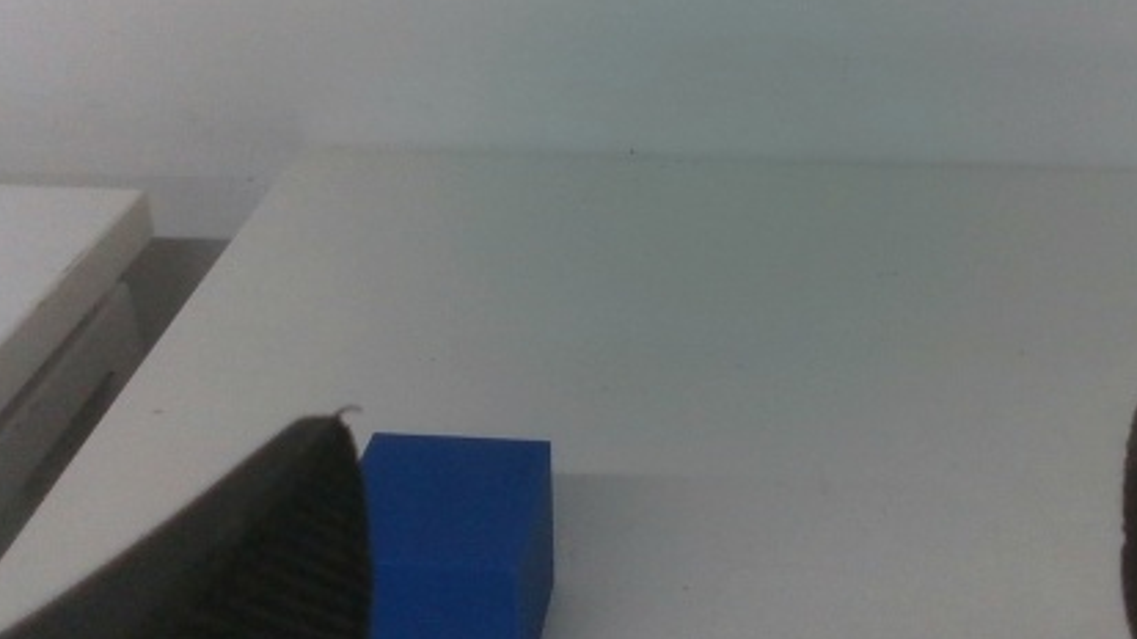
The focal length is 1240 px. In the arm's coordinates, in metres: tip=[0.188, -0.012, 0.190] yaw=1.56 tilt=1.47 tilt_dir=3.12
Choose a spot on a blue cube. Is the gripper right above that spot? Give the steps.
Blue cube: pixel (458, 488)
Where the gripper would land: below the picture
Gap right in the picture ≈ -0.059 m
Gap up in the picture ≈ 0.164 m
Picture right, in the arm's axes = (cos(yaw), sin(yaw)) = (cos(1.56), sin(1.56)) = (0.011, 1.000)
Picture up, in the arm's axes = (-sin(yaw), cos(yaw)) = (-1.000, 0.011)
Move = gap right * picture right + gap up * picture up = -0.059 * (0.011, 1.000) + 0.164 * (-1.000, 0.011) = (-0.165, -0.057) m
Goal = tip + move = (0.188, -0.012) + (-0.165, -0.057) = (0.023, -0.069) m
Distance to move = sqrt((-0.165)^2 + (-0.057)^2) = 0.175 m
Lined up (within 0.02 m)? 0.175 >= 0.02, so no
